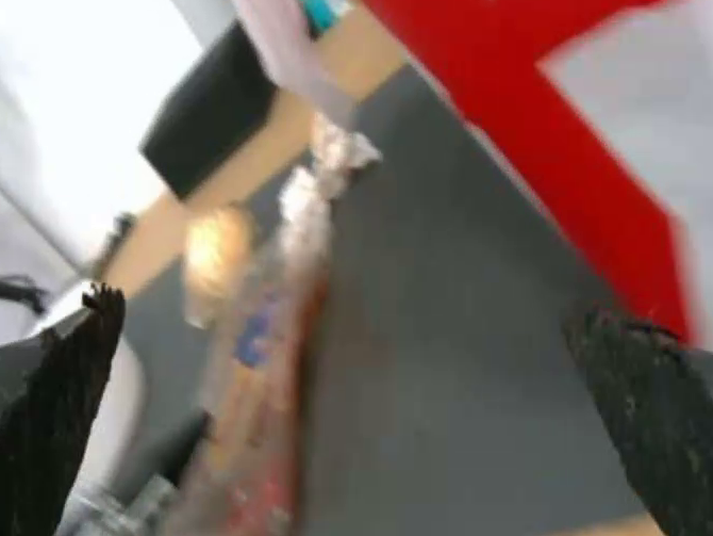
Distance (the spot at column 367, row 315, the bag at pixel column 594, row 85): 23.0cm
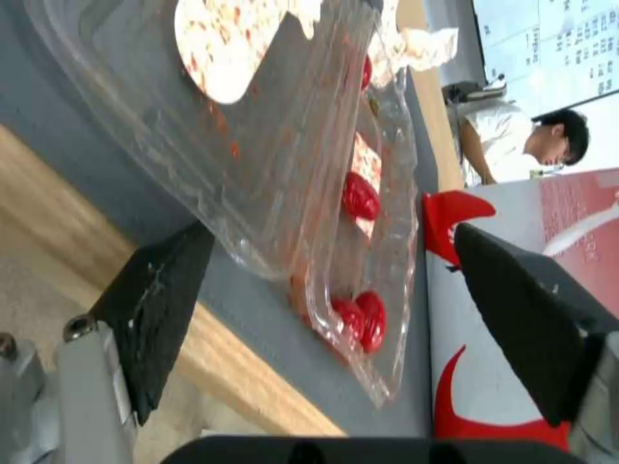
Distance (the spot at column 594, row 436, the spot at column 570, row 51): 326.8cm
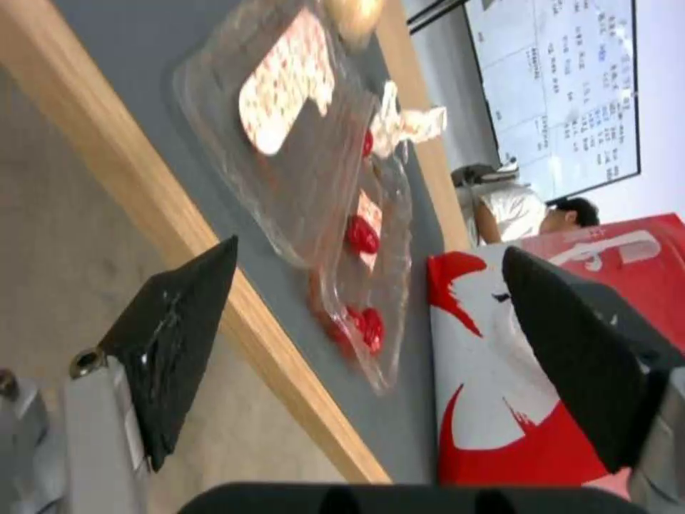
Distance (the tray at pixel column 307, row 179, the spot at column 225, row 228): 8.3cm
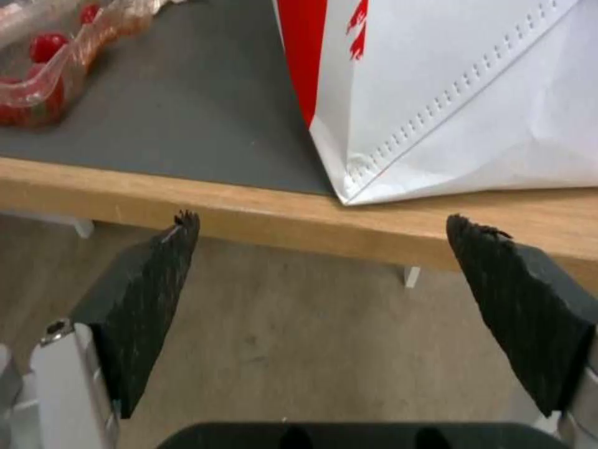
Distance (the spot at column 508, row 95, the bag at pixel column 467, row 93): 2.7cm
